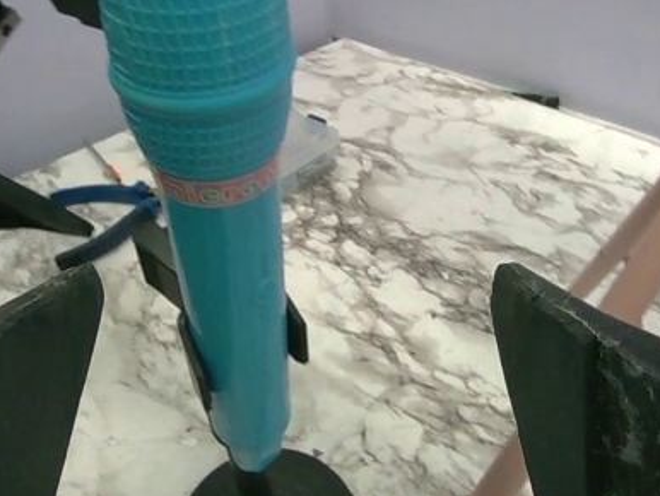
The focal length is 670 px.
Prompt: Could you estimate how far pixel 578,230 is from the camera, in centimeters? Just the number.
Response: 60.0

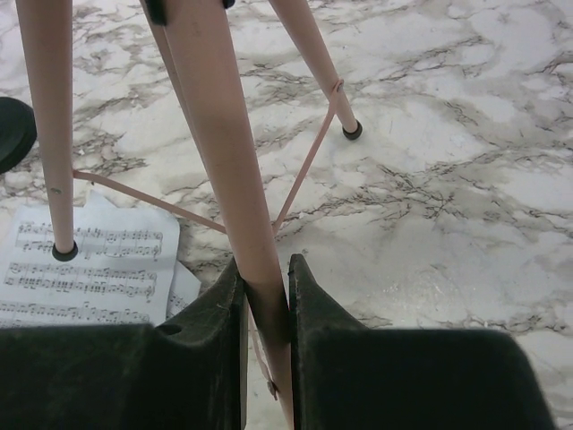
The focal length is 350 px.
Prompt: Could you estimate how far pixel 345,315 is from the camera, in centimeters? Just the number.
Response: 8.3

